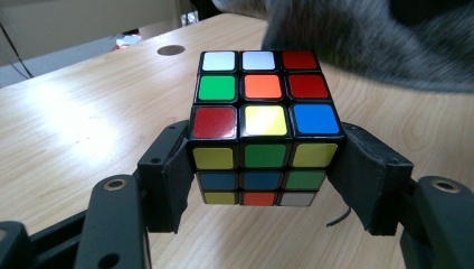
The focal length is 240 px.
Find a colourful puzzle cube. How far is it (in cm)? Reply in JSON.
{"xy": [267, 137], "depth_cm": 8.5}
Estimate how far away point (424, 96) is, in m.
0.304
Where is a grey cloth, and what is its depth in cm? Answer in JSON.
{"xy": [417, 56], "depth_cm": 12.5}
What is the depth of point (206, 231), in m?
0.173
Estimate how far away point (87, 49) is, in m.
1.752
